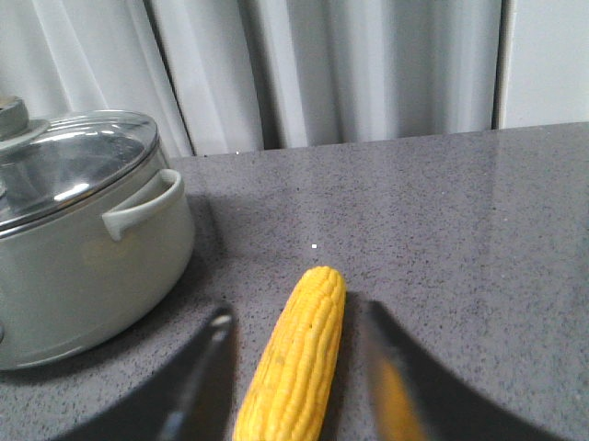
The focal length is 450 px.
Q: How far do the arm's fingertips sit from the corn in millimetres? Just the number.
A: 181
